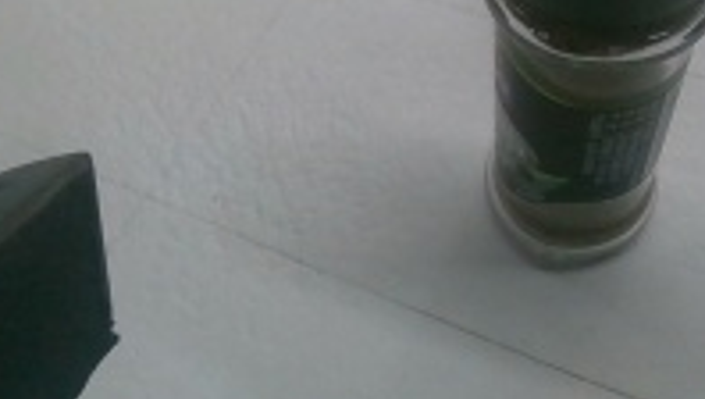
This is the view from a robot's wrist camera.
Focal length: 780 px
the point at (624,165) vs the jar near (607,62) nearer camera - The jar near (607,62)
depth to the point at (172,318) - 19.7 centimetres
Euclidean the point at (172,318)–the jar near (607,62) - 12.3 centimetres
